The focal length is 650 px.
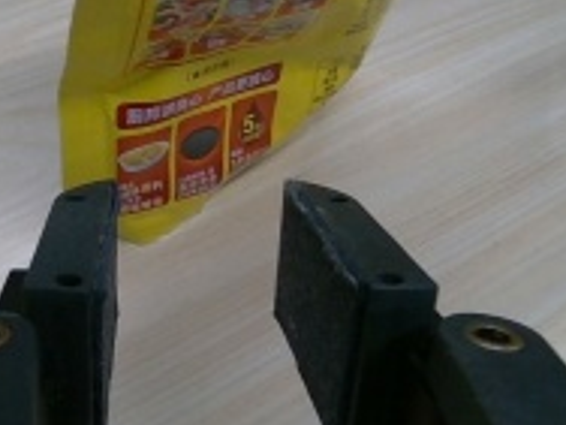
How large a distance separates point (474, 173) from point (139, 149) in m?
0.134

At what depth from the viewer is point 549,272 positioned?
0.231 m

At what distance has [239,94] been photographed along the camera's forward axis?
0.184 metres

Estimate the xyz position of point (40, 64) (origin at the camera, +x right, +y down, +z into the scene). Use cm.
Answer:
(-8.9, -5.5, 23.1)

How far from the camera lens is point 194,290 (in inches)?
7.38

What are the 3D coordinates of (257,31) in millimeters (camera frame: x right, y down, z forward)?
(-7, -44, 162)

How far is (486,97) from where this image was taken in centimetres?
28.5

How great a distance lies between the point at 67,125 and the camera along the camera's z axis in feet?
0.510

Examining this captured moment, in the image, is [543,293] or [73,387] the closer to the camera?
[73,387]

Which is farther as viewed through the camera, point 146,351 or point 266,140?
point 266,140

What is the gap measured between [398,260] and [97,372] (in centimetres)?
4.2

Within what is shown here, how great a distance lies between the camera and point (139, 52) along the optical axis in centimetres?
14.3

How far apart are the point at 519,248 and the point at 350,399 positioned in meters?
0.162

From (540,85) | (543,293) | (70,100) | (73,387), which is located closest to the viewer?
(73,387)

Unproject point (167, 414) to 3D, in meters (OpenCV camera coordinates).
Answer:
(-0.029, 0.051, 0.162)

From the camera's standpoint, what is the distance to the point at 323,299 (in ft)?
0.314

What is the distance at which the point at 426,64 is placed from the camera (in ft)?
0.955

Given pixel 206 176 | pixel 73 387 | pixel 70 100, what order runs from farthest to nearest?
pixel 206 176 → pixel 70 100 → pixel 73 387

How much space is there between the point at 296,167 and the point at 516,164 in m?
0.086

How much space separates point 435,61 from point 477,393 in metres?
0.242

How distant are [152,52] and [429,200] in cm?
12.5

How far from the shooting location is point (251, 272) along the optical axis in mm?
197

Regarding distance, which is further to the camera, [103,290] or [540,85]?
[540,85]
